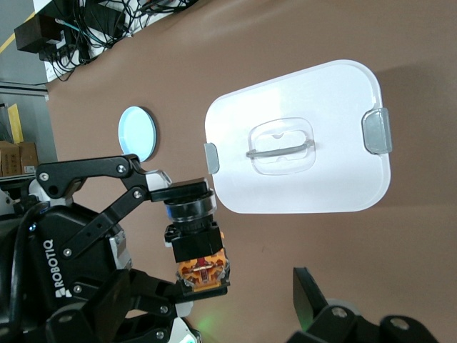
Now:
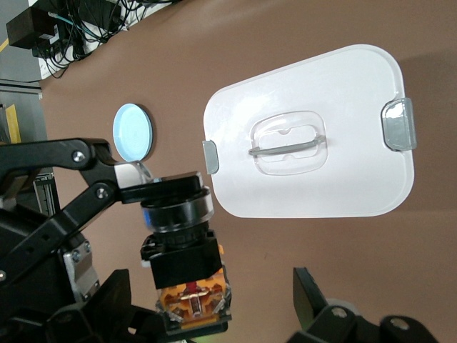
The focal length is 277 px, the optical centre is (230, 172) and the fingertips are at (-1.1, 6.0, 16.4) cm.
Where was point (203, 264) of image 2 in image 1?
[209, 245]
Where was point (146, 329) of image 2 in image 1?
[168, 293]
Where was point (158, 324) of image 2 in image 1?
[176, 289]
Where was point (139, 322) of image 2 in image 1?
[162, 289]
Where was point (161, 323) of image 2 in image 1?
[179, 287]
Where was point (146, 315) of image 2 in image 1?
[166, 284]
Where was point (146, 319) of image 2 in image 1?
[166, 288]
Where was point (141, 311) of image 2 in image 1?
[162, 282]
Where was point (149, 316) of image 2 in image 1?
[169, 285]
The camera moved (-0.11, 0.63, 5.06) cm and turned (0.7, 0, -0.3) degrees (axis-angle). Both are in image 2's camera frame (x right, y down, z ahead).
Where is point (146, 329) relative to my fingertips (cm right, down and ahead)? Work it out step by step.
In image 1: (168, 293)
Lens distortion: small
With the camera's turn undone = (168, 293) rotated by (-0.7, 0, 0.3) degrees = (167, 297)
Parallax in y = 297 − 329 = -32 px
Pixels from centre = 297 − 172 = 125 px
Depth = (focal length × move down − pixels from centre × move ahead) / parallax = (277 × 0.63 − 125 × 5.06) / (-32) = (174.51 − 632.5) / (-32) = -457.99 / (-32) = 14.3 cm
Right of the camera = (x − centre x) × depth / focal length = (146 − 230) × 14.3 / 277 = -4.3 cm
Down from the camera = (y − centre y) × depth / focal length = (329 − 172) × 14.3 / 277 = 8.1 cm
Offset = (right, down, depth) − fingertips = (-4.3, 8.1, 14.3) − (-1.1, 6.0, 16.4) = (-3.2, 2.1, -2.1) cm
Between the fingers? no
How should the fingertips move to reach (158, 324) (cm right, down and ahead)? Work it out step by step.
In image 1: (176, 289)
Lens distortion: small
With the camera's turn undone = (176, 289) rotated by (-0.7, 0, 0.3) degrees = (175, 293)
Parallax in y = 293 − 324 = -31 px
Pixels from centre = 293 − 172 = 121 px
Depth = (focal length × move down − pixels from centre × move ahead) / parallax = (277 × 0.63 − 121 × 5.06) / (-31) = (174.51 − 612.26) / (-31) = -437.75 / (-31) = 14.1 cm
Right of the camera = (x − centre x) × depth / focal length = (158 − 230) × 14.1 / 277 = -3.7 cm
Down from the camera = (y − centre y) × depth / focal length = (324 − 172) × 14.1 / 277 = 7.7 cm
Offset = (right, down, depth) − fingertips = (-3.7, 7.7, 14.1) − (-1.1, 6.0, 16.4) = (-2.6, 1.7, -2.3) cm
Between the fingers? maybe
